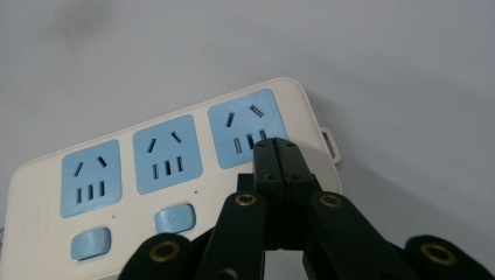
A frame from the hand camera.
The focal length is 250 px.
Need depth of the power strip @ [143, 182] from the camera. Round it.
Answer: It's about 12 cm away.
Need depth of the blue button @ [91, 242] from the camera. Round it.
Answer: It's about 12 cm away.
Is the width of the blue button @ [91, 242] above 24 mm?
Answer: No
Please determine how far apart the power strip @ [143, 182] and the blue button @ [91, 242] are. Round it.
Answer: Best guess: 3 cm.
